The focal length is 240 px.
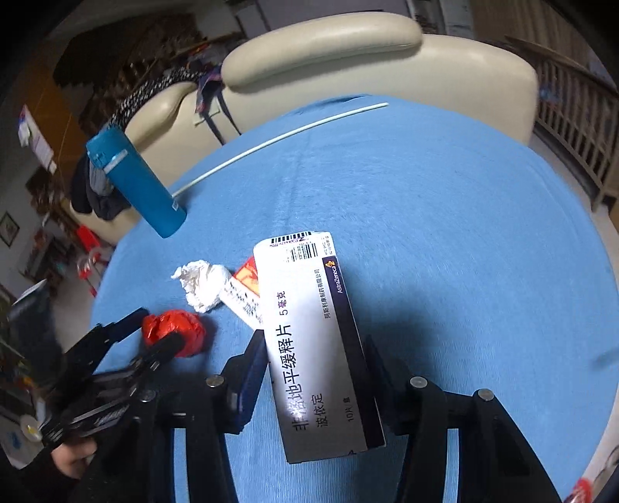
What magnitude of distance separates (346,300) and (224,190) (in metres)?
0.351

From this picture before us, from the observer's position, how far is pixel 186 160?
26.98 inches

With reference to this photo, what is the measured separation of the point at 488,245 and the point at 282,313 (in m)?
0.204

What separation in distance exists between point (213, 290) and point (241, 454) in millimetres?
155

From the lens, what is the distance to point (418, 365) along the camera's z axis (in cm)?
15.4

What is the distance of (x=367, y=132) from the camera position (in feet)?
1.188

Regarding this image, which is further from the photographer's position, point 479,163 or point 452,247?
point 479,163

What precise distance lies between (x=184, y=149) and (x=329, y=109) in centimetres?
51.0

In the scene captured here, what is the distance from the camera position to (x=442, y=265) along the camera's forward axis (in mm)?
191

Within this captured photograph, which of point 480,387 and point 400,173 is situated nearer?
point 480,387

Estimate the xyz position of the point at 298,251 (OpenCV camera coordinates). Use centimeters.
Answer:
(-0.8, -1.1, 13.1)

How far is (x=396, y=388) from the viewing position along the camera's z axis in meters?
0.071

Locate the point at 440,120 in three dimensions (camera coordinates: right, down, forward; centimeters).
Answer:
(24.4, -29.2, 34.1)

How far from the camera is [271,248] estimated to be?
133 millimetres

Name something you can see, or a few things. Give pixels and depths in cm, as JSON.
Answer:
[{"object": "white-and-purple medicine box", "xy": [317, 344], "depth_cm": 10.4}]

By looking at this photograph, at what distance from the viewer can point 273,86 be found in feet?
1.539

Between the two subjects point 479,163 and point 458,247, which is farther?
point 479,163

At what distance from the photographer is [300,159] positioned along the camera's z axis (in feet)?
1.183
